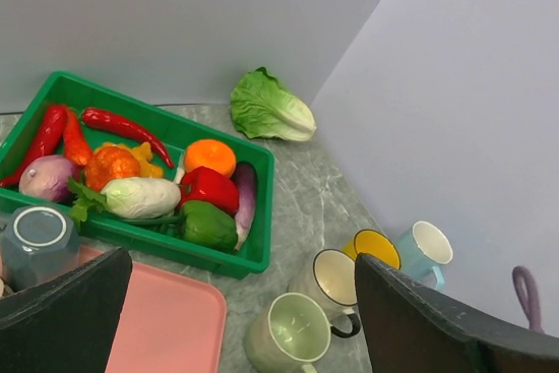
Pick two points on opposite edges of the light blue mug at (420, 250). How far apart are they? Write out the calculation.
True span ≈ 8.7 cm
Edges: (397, 239), (447, 263)
Apparent span = √((447 - 397)² + (263 - 239)²) = 55 px
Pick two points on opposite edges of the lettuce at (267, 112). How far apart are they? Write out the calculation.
True span ≈ 16.1 cm
Edges: (236, 85), (298, 140)
Apparent span = √((298 - 236)² + (140 - 85)²) = 83 px
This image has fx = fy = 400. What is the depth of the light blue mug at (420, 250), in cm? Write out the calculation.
Depth = focal length · true span / apparent span = 400 · 8.7 / 55 = 63.3 cm
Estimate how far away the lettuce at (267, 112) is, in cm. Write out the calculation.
Depth = focal length · true span / apparent span = 400 · 16.1 / 83 = 77.6 cm
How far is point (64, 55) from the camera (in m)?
0.574
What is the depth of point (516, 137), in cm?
62.7
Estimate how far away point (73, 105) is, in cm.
62.4
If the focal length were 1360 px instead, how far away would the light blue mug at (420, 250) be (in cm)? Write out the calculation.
Depth = focal length · true span / apparent span = 1360 · 8.7 / 55 = 215.1 cm
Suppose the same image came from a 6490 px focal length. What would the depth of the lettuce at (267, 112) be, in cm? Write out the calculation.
Depth = focal length · true span / apparent span = 6490 · 16.1 / 83 = 1258.9 cm
